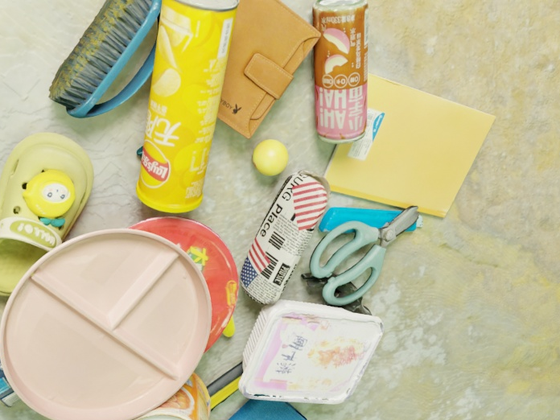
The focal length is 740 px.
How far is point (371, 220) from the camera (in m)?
0.936
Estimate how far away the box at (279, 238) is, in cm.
86.7
